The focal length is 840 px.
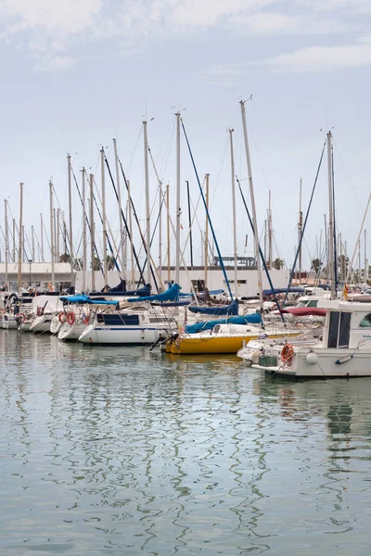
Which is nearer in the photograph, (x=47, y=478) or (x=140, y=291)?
(x=47, y=478)

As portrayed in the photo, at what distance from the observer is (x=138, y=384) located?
31.6 meters

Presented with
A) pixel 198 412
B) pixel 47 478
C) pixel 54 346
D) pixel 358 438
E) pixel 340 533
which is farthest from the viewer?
pixel 54 346

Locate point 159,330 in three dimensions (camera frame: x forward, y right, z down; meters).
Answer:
(47.78, -1.51, 2.99)

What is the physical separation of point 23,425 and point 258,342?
14989mm

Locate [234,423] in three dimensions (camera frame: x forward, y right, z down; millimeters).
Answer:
(22797, 1325, 3950)

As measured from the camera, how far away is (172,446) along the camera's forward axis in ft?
64.4

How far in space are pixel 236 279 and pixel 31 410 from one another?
2705 centimetres

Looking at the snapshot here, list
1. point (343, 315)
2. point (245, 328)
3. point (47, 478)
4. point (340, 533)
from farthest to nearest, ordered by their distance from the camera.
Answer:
1. point (245, 328)
2. point (343, 315)
3. point (47, 478)
4. point (340, 533)

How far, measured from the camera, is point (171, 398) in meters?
27.9

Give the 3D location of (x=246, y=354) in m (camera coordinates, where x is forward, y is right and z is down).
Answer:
(34.97, 2.54, 3.19)

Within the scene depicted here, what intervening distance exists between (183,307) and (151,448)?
3402cm

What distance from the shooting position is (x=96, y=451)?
18.9 m

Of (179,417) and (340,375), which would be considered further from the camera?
(340,375)

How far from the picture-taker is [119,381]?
3253 centimetres

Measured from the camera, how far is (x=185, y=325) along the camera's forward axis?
45625 millimetres

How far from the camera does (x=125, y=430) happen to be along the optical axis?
856 inches

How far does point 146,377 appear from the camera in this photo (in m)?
33.7

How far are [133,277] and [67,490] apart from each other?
45749 millimetres

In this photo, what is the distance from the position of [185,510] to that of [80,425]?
878cm

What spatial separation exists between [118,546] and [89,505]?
7.38ft

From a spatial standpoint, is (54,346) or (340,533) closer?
(340,533)

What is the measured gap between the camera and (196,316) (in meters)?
49.9
